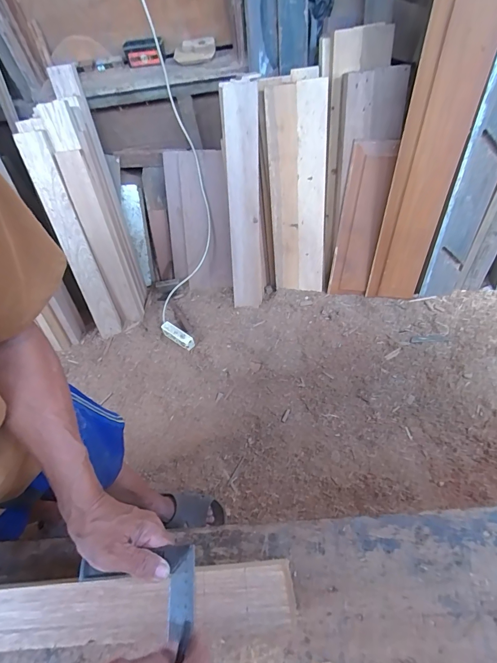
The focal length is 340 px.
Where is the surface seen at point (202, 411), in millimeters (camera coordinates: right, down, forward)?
(-169, 295, 1258)

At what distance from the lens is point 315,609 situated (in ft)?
1.392

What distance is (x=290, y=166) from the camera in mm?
1161

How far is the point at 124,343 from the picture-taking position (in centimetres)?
141.2

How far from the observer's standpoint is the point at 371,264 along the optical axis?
1.390 metres

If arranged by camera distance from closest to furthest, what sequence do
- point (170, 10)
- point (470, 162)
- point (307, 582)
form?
point (307, 582) → point (170, 10) → point (470, 162)

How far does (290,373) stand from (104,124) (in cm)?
121.3

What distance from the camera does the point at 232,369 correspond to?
1.311m

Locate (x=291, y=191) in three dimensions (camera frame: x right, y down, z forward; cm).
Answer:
(15.4, -50.0, 122.7)

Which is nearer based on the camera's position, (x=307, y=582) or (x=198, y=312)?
(x=307, y=582)

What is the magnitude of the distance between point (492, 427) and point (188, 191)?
139.9cm

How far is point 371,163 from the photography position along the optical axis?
1.161 m

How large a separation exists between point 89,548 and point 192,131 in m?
1.371

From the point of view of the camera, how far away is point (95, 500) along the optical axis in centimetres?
38.8

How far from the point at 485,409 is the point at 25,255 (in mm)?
1386

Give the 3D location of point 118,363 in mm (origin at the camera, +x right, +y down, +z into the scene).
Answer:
(-517, 126, 1368)

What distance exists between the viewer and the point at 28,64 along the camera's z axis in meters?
1.111

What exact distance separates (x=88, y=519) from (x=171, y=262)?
1321mm

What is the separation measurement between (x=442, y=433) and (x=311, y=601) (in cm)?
94.1

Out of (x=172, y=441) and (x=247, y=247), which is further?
(x=247, y=247)

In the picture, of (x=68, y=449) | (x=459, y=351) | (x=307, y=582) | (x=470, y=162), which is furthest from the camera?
(x=459, y=351)

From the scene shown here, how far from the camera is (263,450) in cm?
116.4

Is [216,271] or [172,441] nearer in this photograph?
[172,441]
